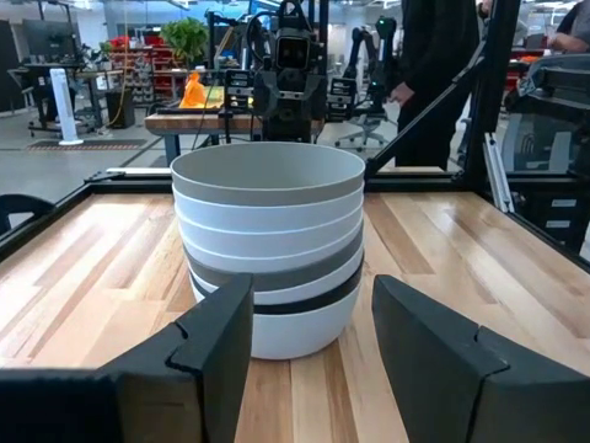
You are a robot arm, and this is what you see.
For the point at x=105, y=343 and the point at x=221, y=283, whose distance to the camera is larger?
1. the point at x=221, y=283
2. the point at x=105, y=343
2
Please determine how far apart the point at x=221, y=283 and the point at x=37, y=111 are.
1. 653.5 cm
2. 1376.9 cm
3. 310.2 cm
1
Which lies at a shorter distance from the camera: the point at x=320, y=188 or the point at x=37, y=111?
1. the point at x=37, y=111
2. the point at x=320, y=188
2
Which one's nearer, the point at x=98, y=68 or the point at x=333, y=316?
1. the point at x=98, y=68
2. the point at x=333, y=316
2
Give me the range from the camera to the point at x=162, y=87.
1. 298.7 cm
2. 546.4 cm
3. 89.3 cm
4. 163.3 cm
2
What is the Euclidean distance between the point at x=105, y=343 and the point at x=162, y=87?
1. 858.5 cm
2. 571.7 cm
2
